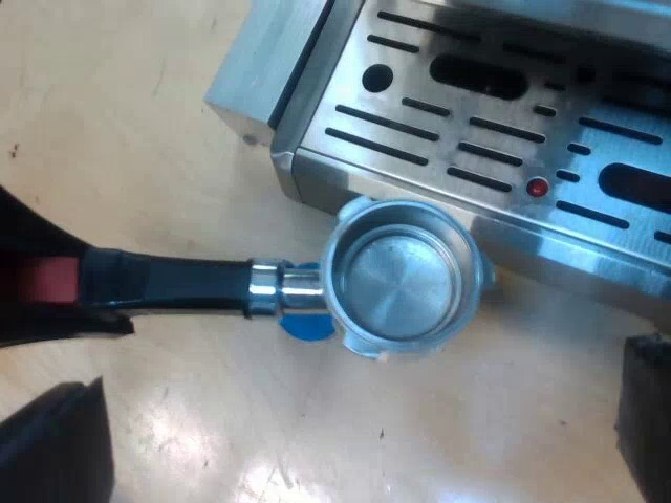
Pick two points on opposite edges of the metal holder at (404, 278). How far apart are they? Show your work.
Real size ≈ 16.6 cm
Edge pixels: (85, 254), (484, 286)
Apparent size = √((484 - 85)² + (286 - 254)²) = 400 px
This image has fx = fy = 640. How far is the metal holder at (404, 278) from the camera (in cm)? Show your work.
Depth = focal length · real size / apparent size = 640 · 16.6 / 400 = 26.6 cm
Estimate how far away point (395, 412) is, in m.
0.39
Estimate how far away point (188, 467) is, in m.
0.42
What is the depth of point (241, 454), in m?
0.41
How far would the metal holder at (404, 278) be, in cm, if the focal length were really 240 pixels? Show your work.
Depth = focal length · real size / apparent size = 240 · 16.6 / 400 = 10.0 cm
